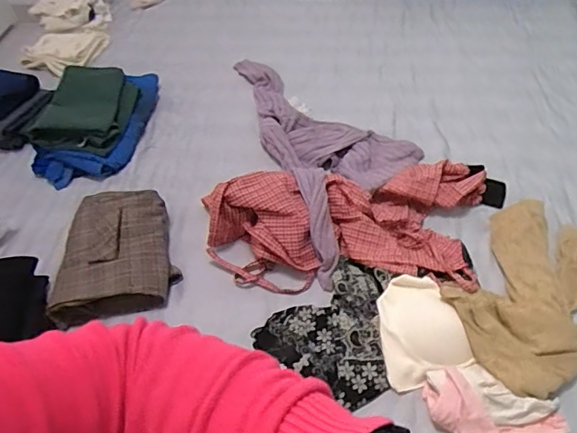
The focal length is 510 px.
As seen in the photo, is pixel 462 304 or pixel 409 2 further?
pixel 409 2

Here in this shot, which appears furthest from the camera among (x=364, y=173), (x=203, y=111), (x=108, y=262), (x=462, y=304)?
(x=203, y=111)

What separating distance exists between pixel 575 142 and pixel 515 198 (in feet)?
0.852

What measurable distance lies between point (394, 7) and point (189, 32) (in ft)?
2.255

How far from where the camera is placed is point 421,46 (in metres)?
1.508

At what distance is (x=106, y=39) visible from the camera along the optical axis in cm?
167.1

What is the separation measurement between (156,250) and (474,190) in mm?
670

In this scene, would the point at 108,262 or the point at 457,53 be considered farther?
the point at 457,53

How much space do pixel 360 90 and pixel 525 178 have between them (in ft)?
1.602

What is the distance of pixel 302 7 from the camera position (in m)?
1.710

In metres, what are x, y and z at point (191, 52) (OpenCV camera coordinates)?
(-0.307, -0.519, 1.607)

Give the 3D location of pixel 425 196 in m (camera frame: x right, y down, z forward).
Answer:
(0.285, -0.041, 1.043)

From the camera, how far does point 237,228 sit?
105.2cm

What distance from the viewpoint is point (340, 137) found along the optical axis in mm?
1212

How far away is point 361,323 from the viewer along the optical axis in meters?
0.881

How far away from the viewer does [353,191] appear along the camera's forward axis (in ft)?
3.369

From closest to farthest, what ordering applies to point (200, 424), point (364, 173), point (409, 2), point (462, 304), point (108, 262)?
point (200, 424), point (462, 304), point (108, 262), point (364, 173), point (409, 2)

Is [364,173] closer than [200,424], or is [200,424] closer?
[200,424]

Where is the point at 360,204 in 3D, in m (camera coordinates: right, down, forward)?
(0.145, -0.023, 1.020)

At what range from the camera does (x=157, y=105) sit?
4.673ft

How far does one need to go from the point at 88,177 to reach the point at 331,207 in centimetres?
62.0

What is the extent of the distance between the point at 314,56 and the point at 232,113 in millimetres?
354

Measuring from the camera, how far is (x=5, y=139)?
1349mm
